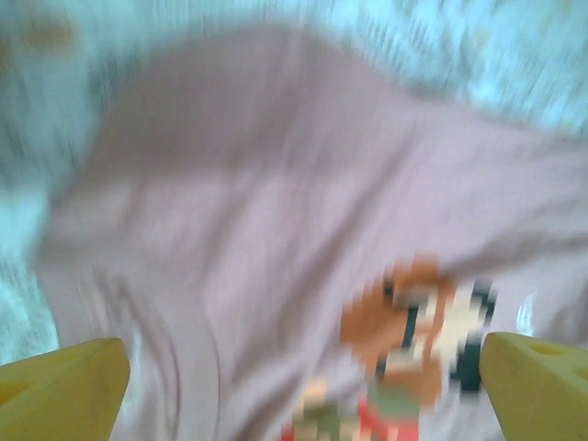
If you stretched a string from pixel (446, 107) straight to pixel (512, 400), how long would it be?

0.248m.

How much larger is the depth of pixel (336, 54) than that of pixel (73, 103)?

0.050m.

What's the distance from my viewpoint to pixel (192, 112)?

0.230m.

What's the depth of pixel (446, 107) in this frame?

0.281m.

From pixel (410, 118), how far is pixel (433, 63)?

0.055m.

